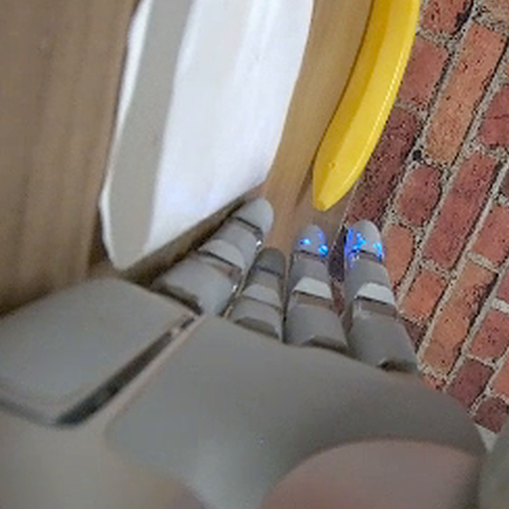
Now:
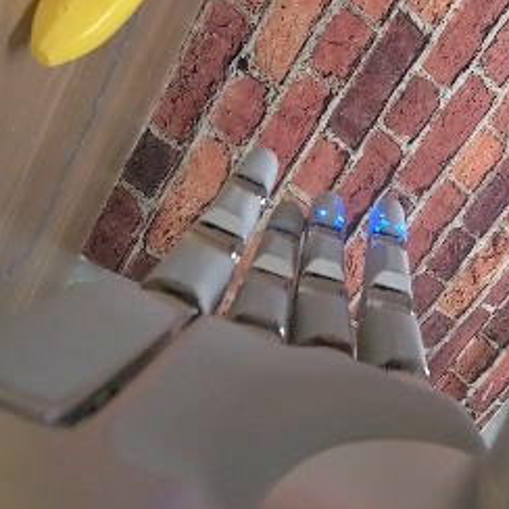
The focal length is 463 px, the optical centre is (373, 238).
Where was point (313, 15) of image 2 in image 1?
[476, 98]
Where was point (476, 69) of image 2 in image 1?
out of view
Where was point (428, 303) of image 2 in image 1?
out of view
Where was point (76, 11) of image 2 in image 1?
[339, 165]
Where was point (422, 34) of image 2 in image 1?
out of view
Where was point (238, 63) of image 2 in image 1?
[414, 155]
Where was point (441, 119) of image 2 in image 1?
out of view
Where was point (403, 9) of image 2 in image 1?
out of view
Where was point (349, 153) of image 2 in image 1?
out of view
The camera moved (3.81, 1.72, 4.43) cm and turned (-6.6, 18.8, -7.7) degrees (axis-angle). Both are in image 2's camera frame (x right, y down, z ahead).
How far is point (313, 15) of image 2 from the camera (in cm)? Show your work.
Same point in image 1: (476, 98)
Lens distortion: small, but non-square pixels can throw off triangulation
Depth ≈ 62.7 cm
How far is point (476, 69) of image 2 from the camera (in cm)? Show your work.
Same point in image 1: out of view, so can't triangulate
Depth ≈ 68.9 cm
